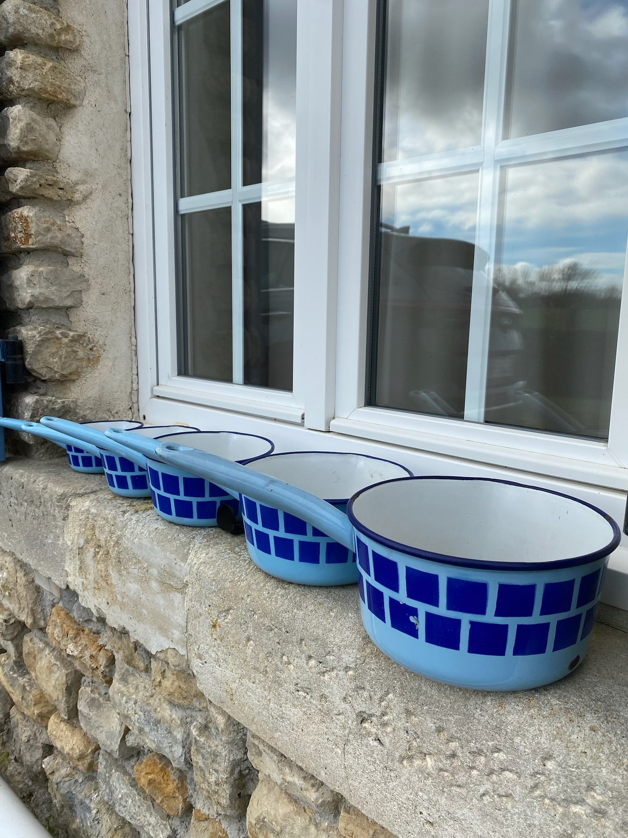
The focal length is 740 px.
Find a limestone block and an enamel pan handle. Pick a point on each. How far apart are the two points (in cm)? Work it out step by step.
Limestone block: pixel (152, 715), depth ~ 82.6 cm
Enamel pan handle: pixel (260, 489), depth ~ 60.4 cm
Gap across the image ~ 30.6 cm
Depth gap = 82.6 - 60.4 = 22.2 cm
Total distance = sqrt(gap across the image**2 + depth gap**2) = sqrt(30.6**2 + 22.2**2) = 37.8 cm
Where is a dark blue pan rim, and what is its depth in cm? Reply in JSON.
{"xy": [480, 562], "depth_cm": 48.5}
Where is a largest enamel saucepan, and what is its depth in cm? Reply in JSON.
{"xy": [459, 571], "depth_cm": 49.2}
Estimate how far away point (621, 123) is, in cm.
63.7
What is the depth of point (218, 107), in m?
0.989
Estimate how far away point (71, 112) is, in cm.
100.6
